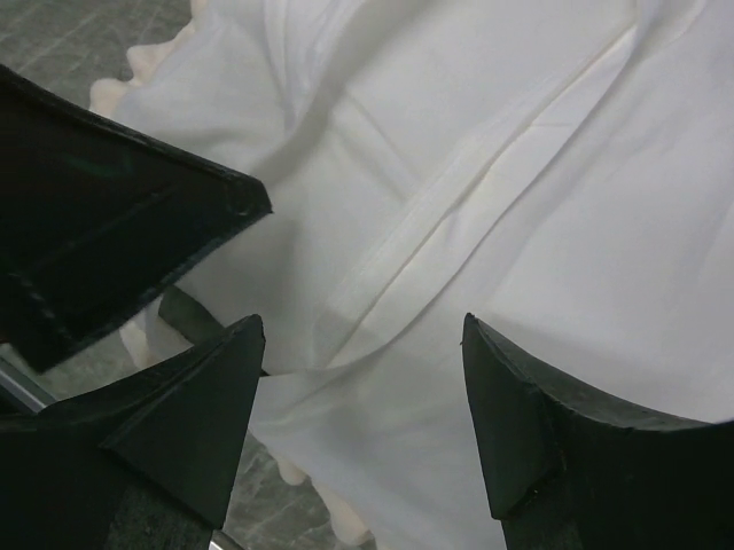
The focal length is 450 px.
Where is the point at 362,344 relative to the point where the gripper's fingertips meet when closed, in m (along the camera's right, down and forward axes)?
(0.000, 0.010, 0.031)

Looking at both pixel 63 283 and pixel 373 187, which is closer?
pixel 63 283

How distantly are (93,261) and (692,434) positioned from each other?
13.2 centimetres

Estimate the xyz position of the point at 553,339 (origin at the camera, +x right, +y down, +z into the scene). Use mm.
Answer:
(65, 25, 166)

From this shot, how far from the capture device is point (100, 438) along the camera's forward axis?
0.06 meters

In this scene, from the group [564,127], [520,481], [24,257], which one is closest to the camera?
[520,481]

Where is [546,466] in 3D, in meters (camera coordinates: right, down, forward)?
(0.028, 0.032, 0.073)

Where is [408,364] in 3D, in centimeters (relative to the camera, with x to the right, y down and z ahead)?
(1.3, 3.7, 17.9)

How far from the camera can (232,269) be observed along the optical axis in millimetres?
203

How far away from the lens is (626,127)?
0.17 metres

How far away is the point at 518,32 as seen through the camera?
173 millimetres

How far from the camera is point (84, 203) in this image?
117 millimetres

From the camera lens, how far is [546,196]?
6.69 inches

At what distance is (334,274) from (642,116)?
133 mm

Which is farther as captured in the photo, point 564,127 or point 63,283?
point 564,127

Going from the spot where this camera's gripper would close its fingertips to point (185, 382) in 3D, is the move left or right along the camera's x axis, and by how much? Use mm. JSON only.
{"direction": "left", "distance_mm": 34}

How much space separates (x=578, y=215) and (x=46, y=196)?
0.553 ft

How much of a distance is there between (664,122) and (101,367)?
0.43 meters

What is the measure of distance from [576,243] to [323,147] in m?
0.11

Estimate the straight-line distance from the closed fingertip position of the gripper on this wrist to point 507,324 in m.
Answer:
0.06

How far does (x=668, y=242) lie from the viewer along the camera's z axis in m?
0.16

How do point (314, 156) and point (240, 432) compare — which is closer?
point (240, 432)

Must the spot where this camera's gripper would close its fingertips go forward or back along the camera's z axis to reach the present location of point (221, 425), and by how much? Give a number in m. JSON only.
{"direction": "back", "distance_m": 0.039}

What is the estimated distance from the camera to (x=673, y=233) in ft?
0.53

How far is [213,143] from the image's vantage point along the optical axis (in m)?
0.20

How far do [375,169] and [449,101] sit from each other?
3.9 cm

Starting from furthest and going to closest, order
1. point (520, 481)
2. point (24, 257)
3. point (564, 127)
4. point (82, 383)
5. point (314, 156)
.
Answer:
1. point (82, 383)
2. point (314, 156)
3. point (564, 127)
4. point (24, 257)
5. point (520, 481)
